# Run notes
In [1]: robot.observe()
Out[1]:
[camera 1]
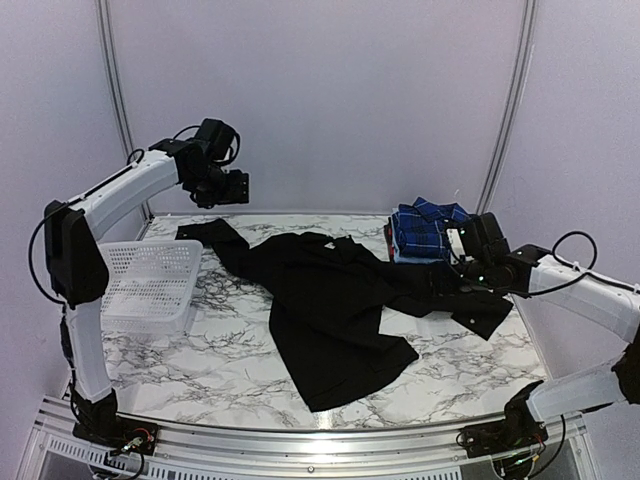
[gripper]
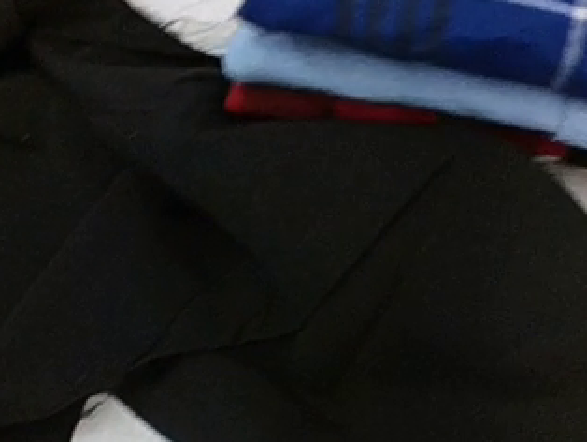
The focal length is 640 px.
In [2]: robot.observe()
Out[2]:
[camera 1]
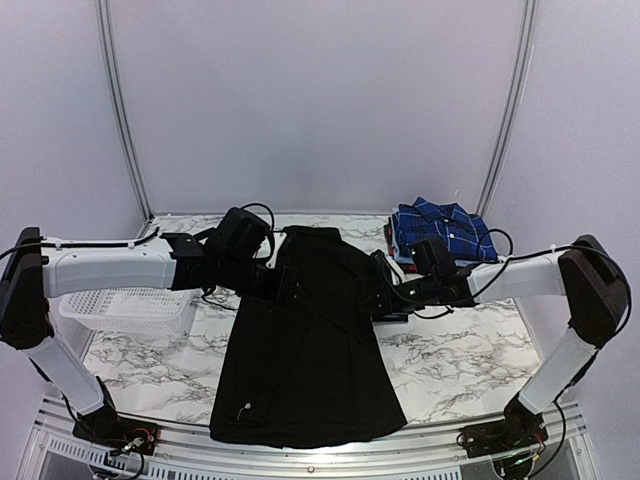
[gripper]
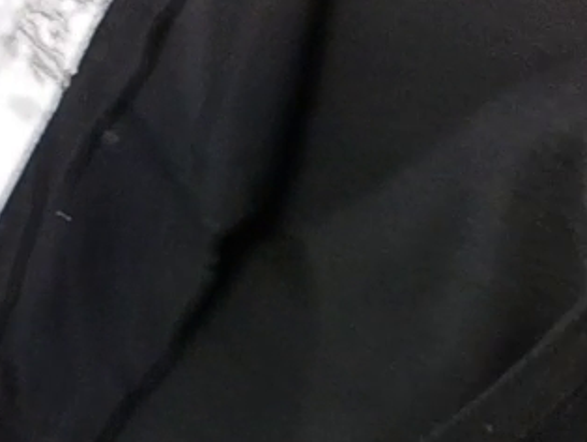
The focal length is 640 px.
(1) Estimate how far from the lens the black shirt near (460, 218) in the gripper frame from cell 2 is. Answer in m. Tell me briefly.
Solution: About 0.156m.
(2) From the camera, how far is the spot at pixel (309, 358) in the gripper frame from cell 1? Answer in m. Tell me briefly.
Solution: Maybe 0.216m.
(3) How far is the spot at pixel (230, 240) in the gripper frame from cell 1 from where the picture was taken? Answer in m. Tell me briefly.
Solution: 0.237m from the camera.
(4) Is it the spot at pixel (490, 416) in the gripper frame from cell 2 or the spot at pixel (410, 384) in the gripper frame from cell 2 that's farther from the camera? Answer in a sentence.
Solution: My answer is the spot at pixel (410, 384) in the gripper frame from cell 2.
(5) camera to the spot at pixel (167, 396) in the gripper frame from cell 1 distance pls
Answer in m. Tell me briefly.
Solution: Depth: 0.222m.
